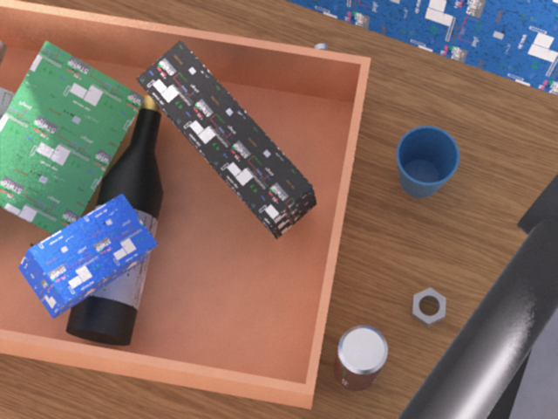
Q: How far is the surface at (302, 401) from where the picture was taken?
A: 4.1 ft
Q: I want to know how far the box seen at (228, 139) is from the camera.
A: 3.9 ft
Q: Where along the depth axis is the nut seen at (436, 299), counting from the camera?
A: 4.3 ft
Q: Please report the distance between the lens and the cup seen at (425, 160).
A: 4.5 ft
